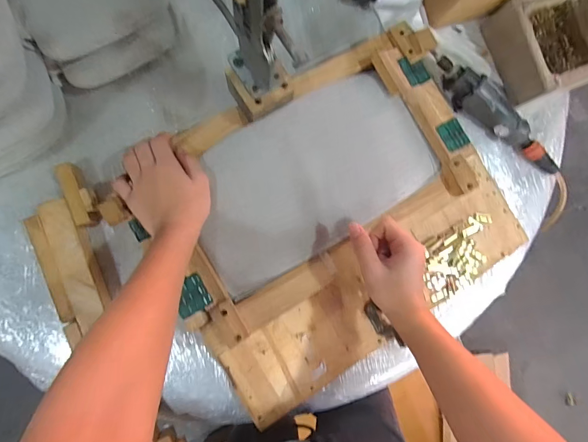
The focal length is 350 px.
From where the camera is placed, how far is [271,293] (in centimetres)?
48.8

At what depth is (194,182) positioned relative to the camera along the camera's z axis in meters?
0.444

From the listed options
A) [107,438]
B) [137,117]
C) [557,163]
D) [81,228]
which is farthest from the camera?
[557,163]

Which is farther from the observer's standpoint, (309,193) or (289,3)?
(289,3)

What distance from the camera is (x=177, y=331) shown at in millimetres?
523

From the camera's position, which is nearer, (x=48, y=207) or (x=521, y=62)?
(x=48, y=207)

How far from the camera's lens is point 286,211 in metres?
0.479

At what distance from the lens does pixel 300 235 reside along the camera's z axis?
48.2cm

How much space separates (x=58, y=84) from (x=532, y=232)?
0.808 metres

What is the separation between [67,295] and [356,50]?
553mm

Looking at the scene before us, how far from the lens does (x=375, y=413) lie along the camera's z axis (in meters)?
0.587

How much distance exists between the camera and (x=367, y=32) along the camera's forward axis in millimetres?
610

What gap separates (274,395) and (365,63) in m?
0.525

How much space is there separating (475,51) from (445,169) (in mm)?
260

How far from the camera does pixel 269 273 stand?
483 millimetres

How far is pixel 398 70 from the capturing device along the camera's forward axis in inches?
20.64

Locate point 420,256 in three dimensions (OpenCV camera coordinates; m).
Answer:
(0.155, 0.044, 0.425)

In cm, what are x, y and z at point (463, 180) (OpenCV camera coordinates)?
(26.1, -6.2, 53.1)

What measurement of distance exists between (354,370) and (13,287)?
527 millimetres

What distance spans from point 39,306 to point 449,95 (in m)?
0.751

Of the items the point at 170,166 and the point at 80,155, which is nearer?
the point at 170,166

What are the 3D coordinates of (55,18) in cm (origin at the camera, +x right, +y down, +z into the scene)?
(-29.8, -25.3, 43.2)

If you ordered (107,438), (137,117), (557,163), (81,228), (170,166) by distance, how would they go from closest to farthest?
(107,438), (170,166), (81,228), (137,117), (557,163)
